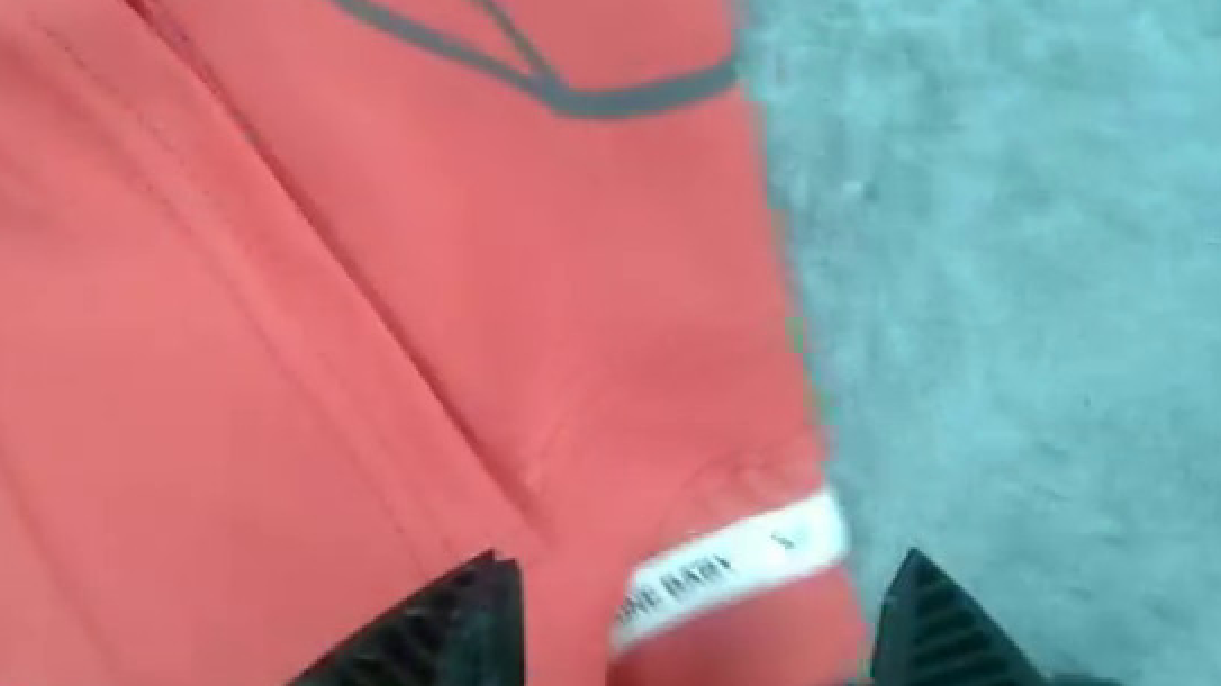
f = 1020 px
Along whichever side is longest, how long is the white label?
Options: 4.3 centimetres | 2.4 centimetres

4.3 centimetres

